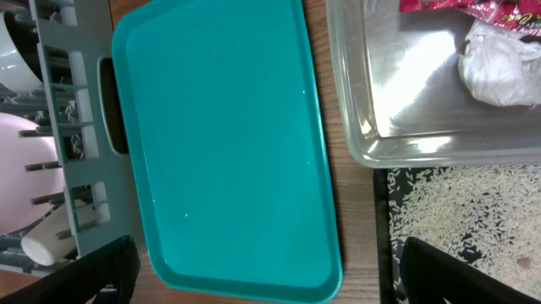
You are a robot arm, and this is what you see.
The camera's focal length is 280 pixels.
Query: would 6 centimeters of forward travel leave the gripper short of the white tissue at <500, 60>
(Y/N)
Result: Y
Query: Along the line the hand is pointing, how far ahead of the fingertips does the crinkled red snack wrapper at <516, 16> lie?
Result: about 15 centimeters
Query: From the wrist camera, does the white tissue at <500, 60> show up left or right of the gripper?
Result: right
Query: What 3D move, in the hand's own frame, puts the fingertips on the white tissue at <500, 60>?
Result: right by 17 centimeters / up by 5 centimeters / forward by 14 centimeters
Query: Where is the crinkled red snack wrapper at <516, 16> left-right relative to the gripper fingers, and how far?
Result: right by 18 centimeters
